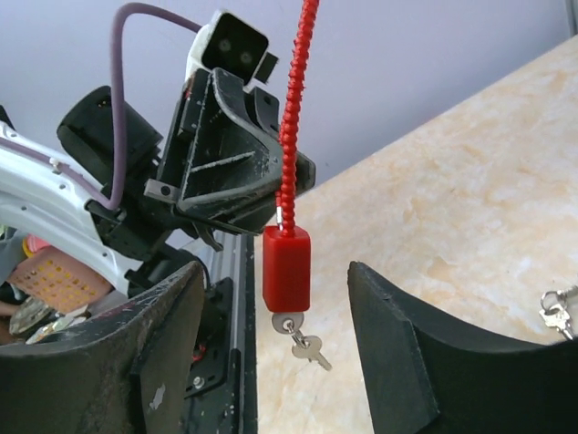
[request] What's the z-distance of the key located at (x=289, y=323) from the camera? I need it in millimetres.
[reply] 155
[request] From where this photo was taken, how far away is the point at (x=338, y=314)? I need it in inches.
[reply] 16.6
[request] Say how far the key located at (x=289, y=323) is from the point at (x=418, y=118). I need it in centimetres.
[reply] 65.7
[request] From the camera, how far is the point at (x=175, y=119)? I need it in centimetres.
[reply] 23.3
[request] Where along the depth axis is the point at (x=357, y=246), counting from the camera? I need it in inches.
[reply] 19.4
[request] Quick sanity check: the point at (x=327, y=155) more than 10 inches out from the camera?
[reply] Yes.
